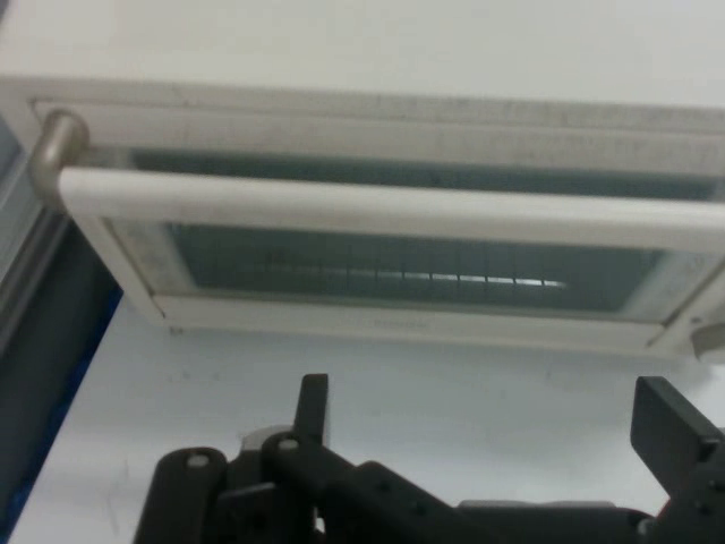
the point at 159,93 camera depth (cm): 33.4
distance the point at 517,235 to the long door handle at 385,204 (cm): 6.6
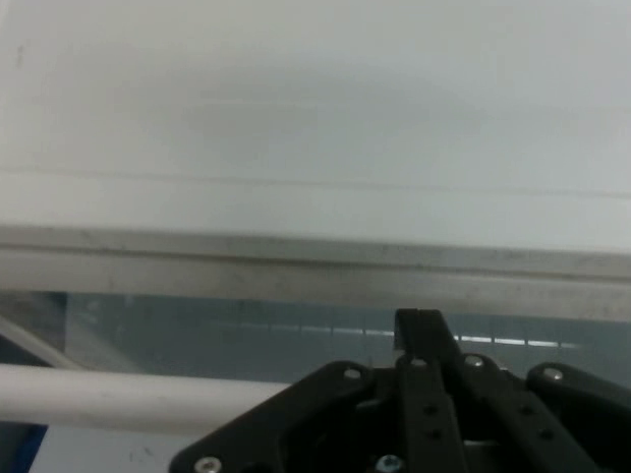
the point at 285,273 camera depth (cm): 21.1
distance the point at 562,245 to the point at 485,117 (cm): 5.1
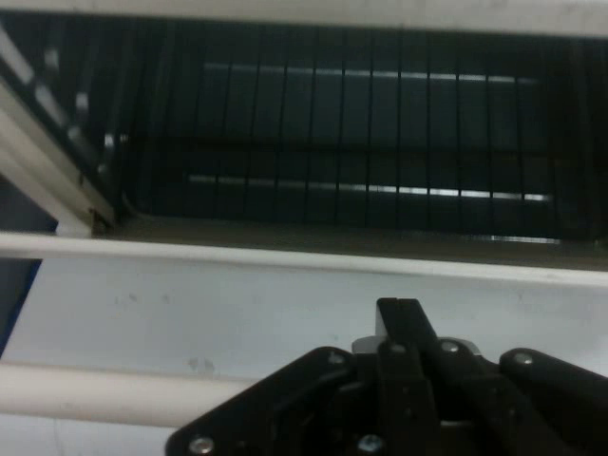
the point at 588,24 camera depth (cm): 18.0
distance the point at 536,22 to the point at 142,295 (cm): 36.4
